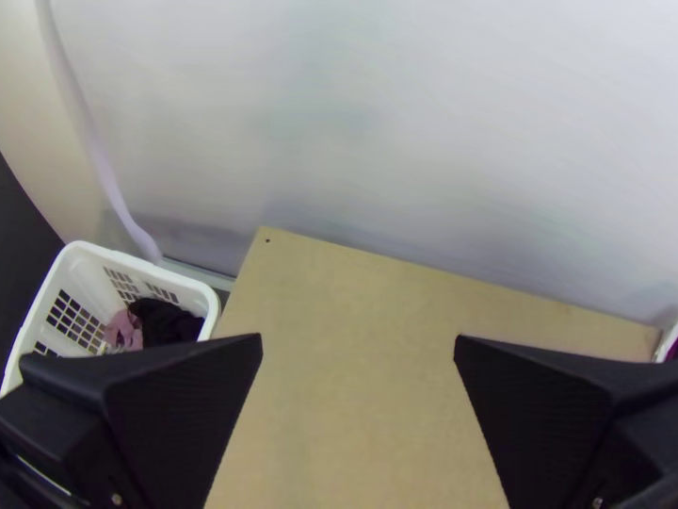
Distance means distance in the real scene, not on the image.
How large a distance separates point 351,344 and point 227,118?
0.389 meters

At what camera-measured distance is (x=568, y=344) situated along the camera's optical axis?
0.480m

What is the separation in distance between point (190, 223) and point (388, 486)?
0.659 m

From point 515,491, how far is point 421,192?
1.593 feet

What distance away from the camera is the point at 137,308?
1.885 feet

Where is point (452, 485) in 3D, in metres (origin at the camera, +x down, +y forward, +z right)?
(0.323, 0.348, 0.154)

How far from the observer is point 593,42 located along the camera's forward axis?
0.226 m

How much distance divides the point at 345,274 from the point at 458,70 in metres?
0.348

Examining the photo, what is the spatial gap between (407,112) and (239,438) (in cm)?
48.9

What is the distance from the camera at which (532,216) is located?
48.6 cm

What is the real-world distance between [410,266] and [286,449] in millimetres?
351

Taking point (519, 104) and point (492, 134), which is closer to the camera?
point (519, 104)

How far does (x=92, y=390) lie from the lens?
0.127ft

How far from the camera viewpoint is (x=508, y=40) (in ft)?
0.895

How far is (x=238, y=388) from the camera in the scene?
0.087 meters

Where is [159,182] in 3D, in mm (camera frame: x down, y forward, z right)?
(-151, 595, -376)

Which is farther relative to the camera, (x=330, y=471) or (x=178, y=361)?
(x=330, y=471)

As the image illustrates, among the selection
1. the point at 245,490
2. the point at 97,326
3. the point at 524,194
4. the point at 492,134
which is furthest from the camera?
the point at 97,326

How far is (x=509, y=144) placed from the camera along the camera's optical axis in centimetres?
39.3

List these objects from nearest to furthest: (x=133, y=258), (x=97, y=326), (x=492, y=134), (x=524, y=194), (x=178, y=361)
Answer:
(x=178, y=361), (x=492, y=134), (x=524, y=194), (x=133, y=258), (x=97, y=326)

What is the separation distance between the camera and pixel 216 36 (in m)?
0.331

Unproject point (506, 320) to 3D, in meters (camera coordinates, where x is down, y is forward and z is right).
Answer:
(0.115, 0.501, 0.288)
